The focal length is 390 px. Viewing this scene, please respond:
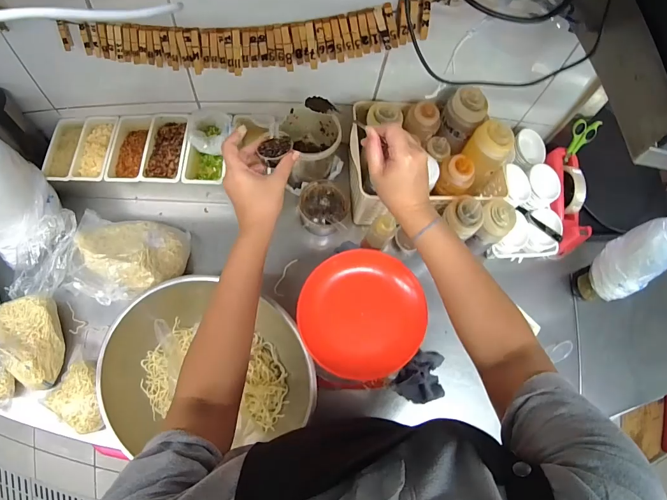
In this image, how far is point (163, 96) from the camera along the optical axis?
0.630 meters

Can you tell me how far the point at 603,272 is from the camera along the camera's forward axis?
59.1 cm

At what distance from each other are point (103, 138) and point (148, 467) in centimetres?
59.5

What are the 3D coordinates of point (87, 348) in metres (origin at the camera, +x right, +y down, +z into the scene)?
(-0.419, 0.183, 0.569)

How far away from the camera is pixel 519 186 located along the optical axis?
25.31 inches

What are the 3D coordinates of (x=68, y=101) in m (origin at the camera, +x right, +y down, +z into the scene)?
(-0.509, -0.280, 0.591)

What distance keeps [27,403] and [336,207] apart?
66.1 cm

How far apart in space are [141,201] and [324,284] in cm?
41.5

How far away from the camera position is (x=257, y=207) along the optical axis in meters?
0.456

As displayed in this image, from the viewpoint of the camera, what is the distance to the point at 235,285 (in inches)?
16.89

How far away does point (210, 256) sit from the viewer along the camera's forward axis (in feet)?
2.168

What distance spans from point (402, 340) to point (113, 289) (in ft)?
1.394

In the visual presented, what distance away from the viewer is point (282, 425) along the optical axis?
0.542 m

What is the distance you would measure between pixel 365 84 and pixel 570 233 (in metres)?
0.468

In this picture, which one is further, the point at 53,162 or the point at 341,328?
the point at 53,162

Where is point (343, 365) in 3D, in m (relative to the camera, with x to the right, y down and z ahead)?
(0.015, 0.147, 0.484)

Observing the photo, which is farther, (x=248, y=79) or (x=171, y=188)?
(x=171, y=188)

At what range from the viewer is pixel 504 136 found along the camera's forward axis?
53.2cm

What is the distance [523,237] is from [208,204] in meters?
0.576

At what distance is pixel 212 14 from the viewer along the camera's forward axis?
0.434 metres
